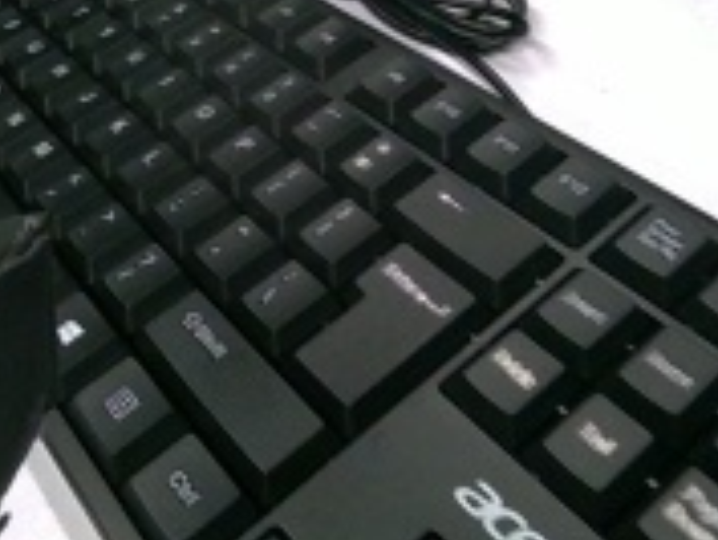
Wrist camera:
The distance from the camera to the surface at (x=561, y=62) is 0.247 metres.
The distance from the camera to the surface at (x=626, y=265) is 0.173 metres.
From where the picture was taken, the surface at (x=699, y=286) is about 0.170 metres away.
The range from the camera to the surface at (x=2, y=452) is 0.080 metres.
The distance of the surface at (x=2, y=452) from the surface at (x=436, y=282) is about 0.109 metres.
